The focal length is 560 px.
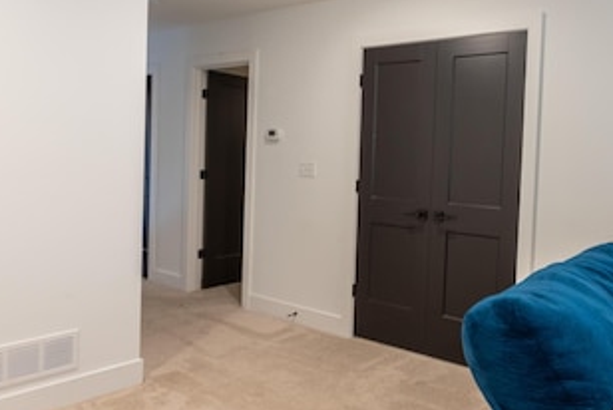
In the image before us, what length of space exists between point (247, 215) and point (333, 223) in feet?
2.81

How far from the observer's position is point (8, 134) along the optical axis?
2624mm

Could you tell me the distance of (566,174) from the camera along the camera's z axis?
2.79m

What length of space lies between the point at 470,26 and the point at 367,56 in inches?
29.3

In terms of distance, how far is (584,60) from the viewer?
269 cm

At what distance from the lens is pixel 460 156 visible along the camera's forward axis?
10.5 feet

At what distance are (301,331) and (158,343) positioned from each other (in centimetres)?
91

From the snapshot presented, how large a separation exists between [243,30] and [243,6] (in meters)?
0.27

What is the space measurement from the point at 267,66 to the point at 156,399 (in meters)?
2.43

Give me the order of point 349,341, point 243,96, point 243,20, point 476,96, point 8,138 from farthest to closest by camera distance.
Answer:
point 243,96
point 243,20
point 349,341
point 476,96
point 8,138

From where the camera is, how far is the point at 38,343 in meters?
2.77

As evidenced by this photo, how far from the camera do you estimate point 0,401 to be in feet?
8.78

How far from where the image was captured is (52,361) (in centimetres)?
281

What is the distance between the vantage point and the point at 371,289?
3.71m

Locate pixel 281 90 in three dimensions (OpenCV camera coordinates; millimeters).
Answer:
(-150, -836, 4171)

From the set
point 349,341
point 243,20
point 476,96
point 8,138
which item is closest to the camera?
point 8,138

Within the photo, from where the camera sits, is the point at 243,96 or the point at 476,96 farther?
the point at 243,96

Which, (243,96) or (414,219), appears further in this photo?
(243,96)

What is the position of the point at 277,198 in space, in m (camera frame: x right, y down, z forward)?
(-0.18, -0.06, 4.28)

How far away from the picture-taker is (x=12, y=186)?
2.65m

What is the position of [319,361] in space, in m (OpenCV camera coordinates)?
(0.10, 0.91, 3.35)

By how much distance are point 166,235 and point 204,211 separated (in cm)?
47

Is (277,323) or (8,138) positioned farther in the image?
(277,323)
